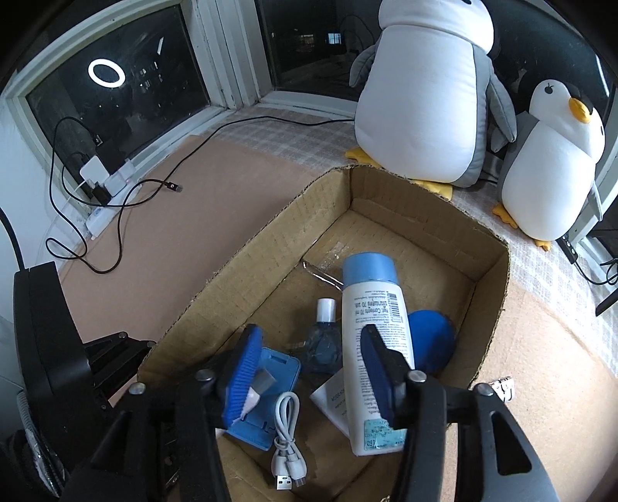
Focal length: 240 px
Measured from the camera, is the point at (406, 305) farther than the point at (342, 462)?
Yes.
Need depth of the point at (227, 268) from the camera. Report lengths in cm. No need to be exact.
16
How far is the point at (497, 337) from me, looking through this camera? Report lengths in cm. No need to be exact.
17
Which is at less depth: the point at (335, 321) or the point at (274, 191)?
point at (335, 321)
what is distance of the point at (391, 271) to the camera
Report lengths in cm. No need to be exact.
18
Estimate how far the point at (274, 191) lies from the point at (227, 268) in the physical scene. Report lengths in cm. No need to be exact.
15
